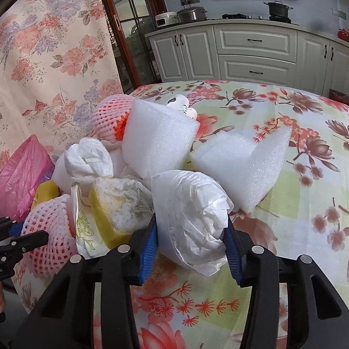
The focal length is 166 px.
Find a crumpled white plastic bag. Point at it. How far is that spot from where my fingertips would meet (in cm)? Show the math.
Where the fingertips would meet: pixel (191, 223), depth ≈ 12.9 cm
Crumpled white plastic bag: pixel (197, 212), depth ≈ 9.6 cm
Forward = object depth − fingertip depth = 9.6 − 12.9 = -3.3 cm
Right of the fingertips ≈ 0.3 cm
Down from the fingertips ≈ -1.6 cm
Distance = √(forward² + right² + down²) = √((-3.3)² + 0.3² + (-1.6)²) = 3.7 cm
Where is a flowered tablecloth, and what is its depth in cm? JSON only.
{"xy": [323, 188], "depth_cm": 13.8}
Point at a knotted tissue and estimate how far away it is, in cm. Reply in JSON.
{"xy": [90, 158], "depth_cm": 13.3}
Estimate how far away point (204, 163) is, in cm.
14.7
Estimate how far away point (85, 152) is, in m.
0.132
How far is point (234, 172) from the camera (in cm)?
12.5
